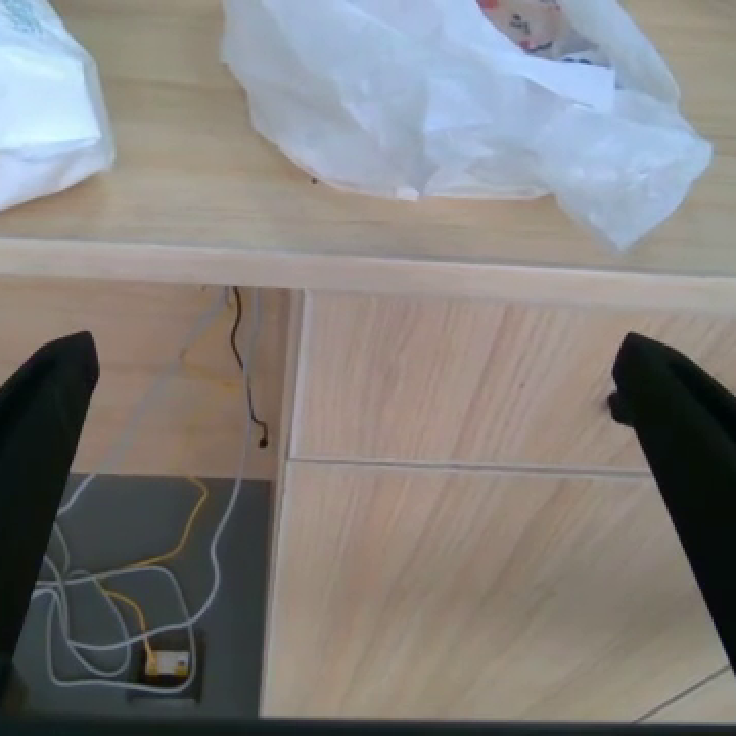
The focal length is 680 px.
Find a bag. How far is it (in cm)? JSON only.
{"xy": [428, 99], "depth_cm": 22.9}
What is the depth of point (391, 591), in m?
0.515
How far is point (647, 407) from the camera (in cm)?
12.2
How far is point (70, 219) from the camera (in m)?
0.281
